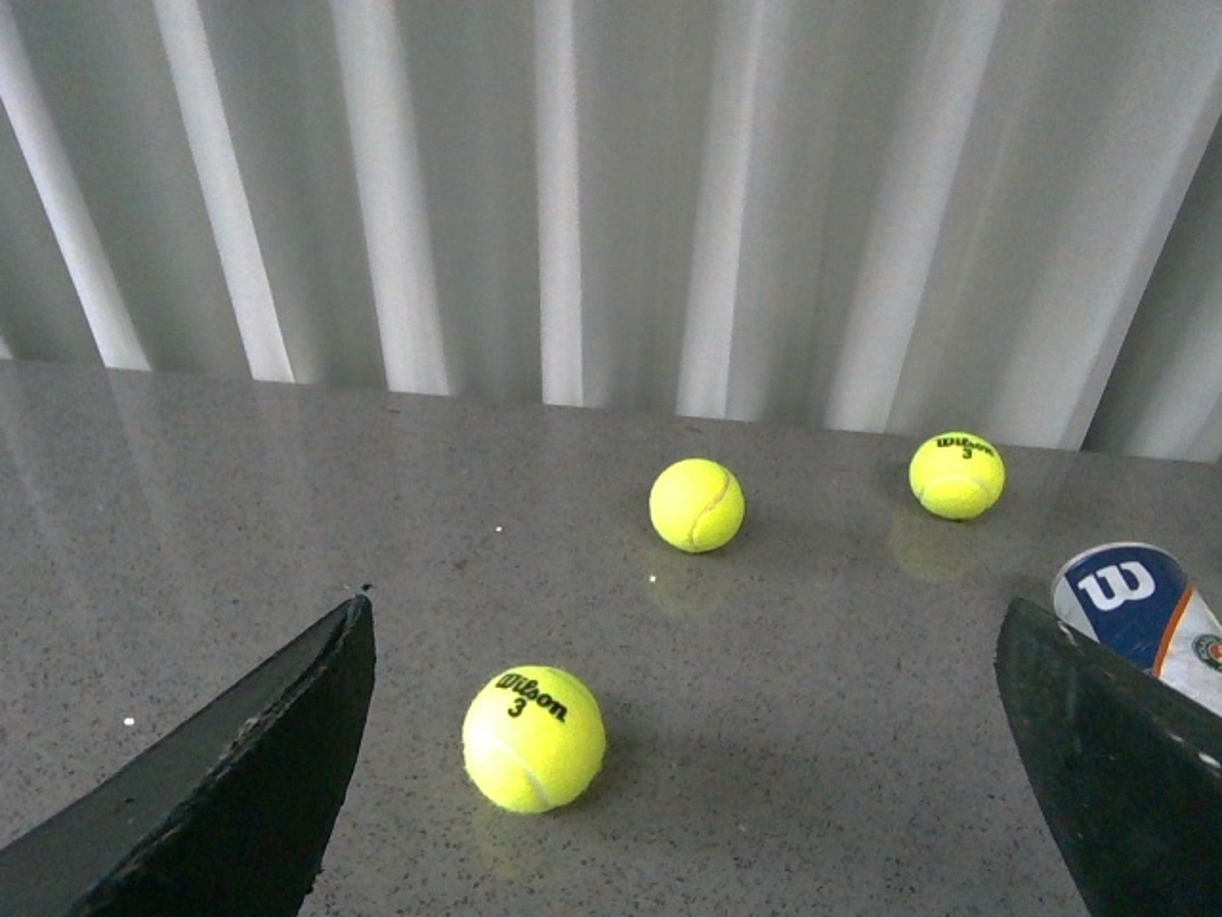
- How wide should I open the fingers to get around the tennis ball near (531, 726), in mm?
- about 67 mm
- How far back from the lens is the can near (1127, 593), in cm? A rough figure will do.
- about 38 cm
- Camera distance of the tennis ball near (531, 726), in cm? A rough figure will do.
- about 35 cm
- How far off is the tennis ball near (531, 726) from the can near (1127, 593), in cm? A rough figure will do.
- about 30 cm
